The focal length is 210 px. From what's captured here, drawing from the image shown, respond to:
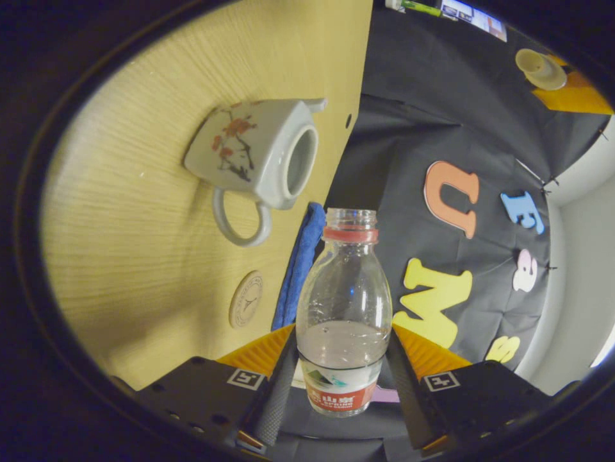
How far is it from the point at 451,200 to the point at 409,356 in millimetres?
847

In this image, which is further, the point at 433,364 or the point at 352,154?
the point at 352,154

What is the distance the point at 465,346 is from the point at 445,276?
0.386 meters

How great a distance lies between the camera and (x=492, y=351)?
1.588ft

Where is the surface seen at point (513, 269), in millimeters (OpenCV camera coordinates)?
(961, 207, 584)

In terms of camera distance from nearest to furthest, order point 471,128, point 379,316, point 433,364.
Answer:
1. point 433,364
2. point 379,316
3. point 471,128

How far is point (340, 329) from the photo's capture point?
0.099 metres

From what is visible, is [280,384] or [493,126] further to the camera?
[493,126]

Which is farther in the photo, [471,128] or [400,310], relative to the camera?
[471,128]

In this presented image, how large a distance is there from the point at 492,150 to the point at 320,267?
1.340m

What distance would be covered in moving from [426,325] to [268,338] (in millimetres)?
709

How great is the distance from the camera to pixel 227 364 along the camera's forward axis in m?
0.081

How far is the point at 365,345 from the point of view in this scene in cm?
9.5

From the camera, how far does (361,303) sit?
0.101 meters

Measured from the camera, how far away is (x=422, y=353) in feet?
0.266

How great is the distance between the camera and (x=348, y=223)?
111mm

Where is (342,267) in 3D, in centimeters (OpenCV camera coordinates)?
(1.9, 2.3, 11.1)

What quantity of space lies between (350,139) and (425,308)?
82.0 centimetres

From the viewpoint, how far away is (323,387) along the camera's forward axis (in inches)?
3.93

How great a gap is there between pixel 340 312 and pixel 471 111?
109.2 centimetres

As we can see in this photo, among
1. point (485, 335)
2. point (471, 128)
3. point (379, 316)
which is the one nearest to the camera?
point (379, 316)

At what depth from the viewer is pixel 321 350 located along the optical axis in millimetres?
100

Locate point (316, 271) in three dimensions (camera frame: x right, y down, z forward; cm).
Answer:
(0.5, 2.7, 12.0)
